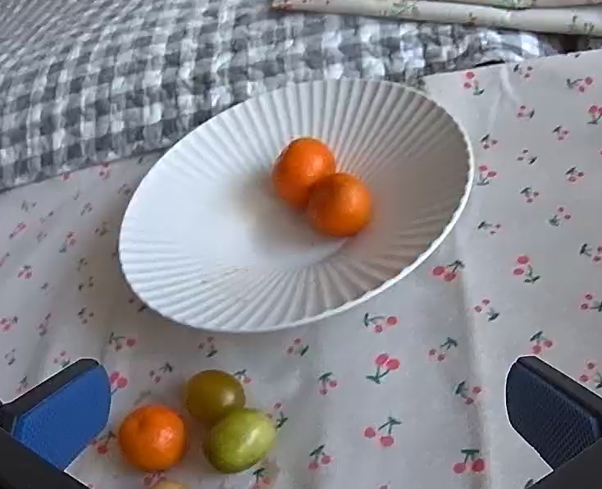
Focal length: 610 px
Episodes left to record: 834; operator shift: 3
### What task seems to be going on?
The gripper seems to be moving small fruits between the cloth and the plate.

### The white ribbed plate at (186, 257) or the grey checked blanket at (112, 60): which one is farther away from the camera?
grey checked blanket

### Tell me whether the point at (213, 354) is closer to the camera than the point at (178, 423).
no

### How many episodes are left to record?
834 episodes

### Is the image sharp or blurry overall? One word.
Sharp

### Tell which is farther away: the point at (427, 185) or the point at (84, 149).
point at (84, 149)

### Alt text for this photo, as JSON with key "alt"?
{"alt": "Two small orange fruits on a white ribbed plate, with more small fruits on a cherry-print cloth between gripper fingers"}

